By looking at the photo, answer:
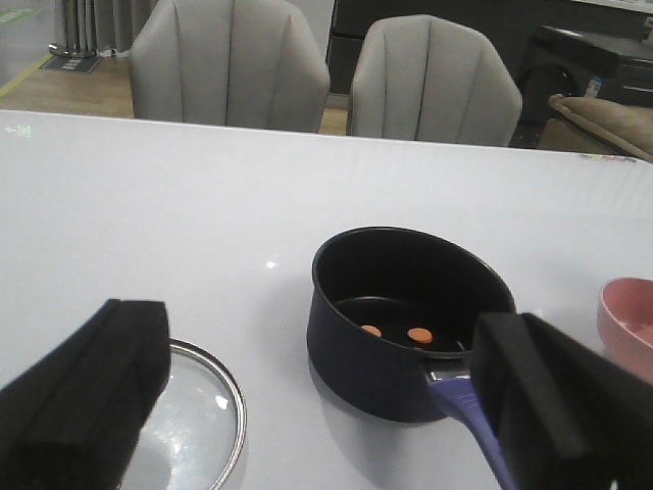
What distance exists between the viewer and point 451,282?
0.471m

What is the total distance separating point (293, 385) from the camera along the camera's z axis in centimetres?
41.4

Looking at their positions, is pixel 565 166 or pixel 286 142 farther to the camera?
pixel 565 166

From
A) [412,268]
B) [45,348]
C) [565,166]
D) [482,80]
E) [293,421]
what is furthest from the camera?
[482,80]

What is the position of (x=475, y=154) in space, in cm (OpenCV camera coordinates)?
(28.6, -13.0, 96.5)

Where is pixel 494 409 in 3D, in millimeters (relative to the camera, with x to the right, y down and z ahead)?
(30, 34, 91)

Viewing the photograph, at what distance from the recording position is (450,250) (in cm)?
46.6

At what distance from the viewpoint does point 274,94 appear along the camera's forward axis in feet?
4.278

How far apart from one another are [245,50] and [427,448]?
1129 millimetres

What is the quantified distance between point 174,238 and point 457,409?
378 mm

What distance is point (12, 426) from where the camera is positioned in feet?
0.223

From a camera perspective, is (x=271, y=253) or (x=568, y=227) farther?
(x=568, y=227)

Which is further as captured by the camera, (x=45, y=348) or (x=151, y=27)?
(x=151, y=27)

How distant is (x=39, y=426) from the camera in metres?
0.069

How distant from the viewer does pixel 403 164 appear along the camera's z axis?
0.863m

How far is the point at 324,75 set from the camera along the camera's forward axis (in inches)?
49.22

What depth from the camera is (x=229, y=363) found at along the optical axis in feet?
1.396

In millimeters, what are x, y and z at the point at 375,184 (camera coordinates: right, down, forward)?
(76, -59, 778)

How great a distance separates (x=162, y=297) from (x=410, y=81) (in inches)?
41.83

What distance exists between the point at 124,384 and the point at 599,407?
72 mm

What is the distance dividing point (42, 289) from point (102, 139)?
36.1 cm

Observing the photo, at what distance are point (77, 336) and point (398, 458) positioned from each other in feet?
1.095

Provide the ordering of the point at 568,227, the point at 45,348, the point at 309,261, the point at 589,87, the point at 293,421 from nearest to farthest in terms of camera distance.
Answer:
the point at 293,421
the point at 45,348
the point at 309,261
the point at 568,227
the point at 589,87
